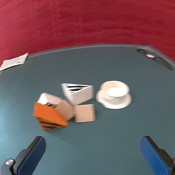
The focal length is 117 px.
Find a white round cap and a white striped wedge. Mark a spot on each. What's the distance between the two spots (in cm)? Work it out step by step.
White round cap: pixel (114, 94), depth ≈ 20.6 cm
White striped wedge: pixel (79, 91), depth ≈ 20.1 cm
Offset in the image plane ≈ 6.2 cm
Depth offset = 20.6 − 20.1 = 0.5 cm
Total distance = √(offset in the image plane² + depth offset²) = √(6.2² + 0.5²) = 6.2 cm
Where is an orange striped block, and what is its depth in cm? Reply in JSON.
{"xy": [49, 116], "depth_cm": 16.8}
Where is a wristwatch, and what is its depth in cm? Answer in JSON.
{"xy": [153, 57], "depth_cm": 38.0}
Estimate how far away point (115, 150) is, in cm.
15.3
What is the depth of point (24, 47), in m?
0.445
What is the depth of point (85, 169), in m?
0.134
